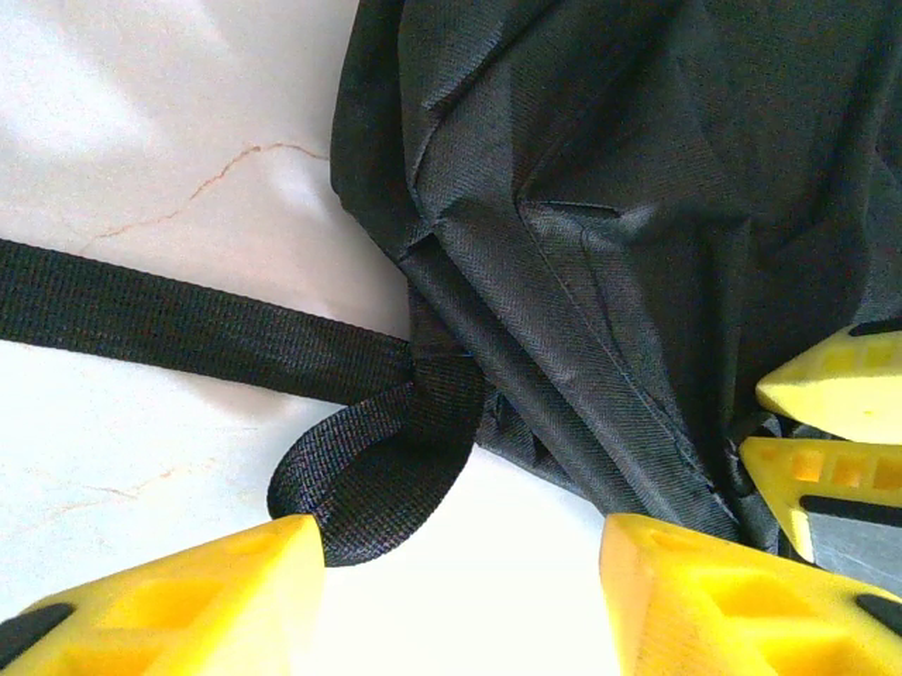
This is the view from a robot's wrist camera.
[request] Check: the bag at (630, 203) lies to the left of the end effector?
[reply] Nope.
[request] if the hand moves 20 centimetres straight ahead, does it still fall short of the bag at (630, 203)
[reply] Nope.
[request] Relative to the claw's center line in the wrist camera, how far up or down is the bag at (630, 203)? Roughly is fine.
[reply] Up: 3 centimetres.
